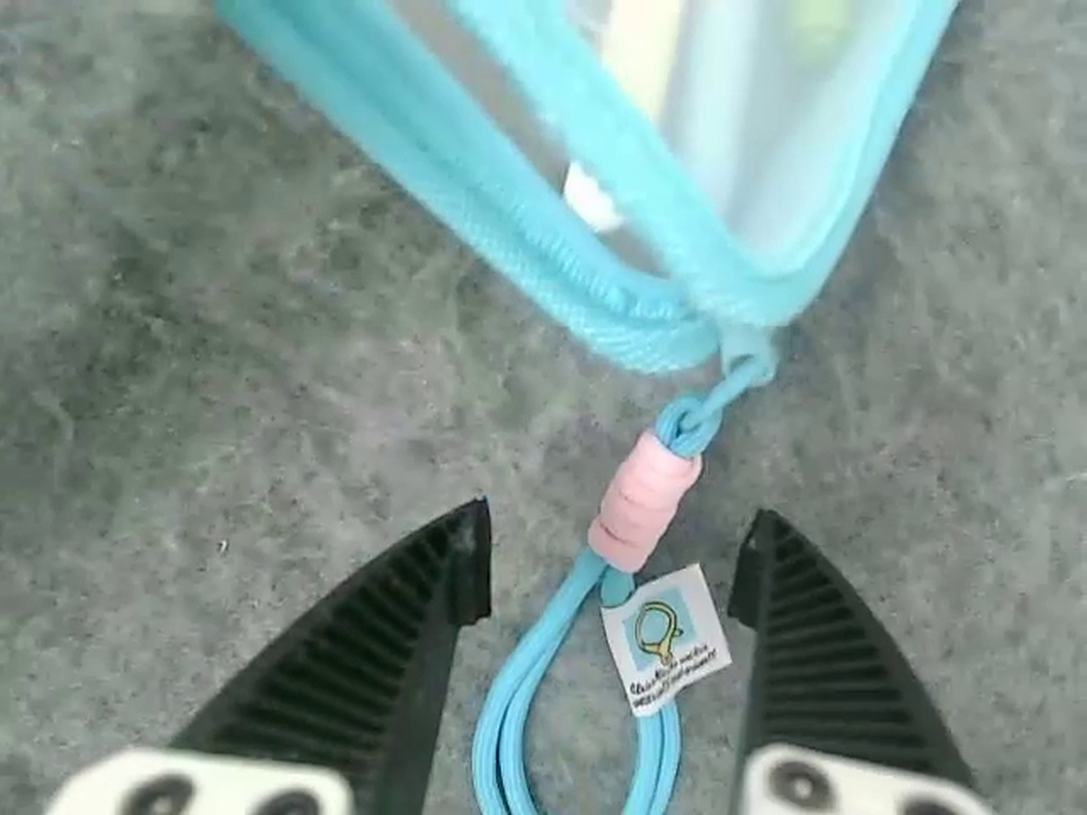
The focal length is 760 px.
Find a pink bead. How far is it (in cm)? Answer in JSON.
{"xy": [646, 493], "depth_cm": 16.3}
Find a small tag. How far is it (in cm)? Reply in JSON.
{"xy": [664, 639], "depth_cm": 19.4}
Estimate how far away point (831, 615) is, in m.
0.10
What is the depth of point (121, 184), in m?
0.17
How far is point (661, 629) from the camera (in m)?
0.19
